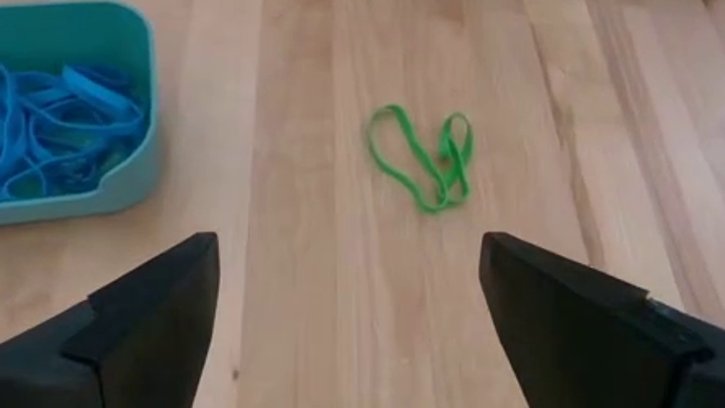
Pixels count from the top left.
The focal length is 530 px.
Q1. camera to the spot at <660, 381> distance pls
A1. Approximately 0.066 metres

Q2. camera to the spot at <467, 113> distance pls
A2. Approximately 0.335 metres

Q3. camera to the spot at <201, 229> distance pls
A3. Approximately 0.272 metres

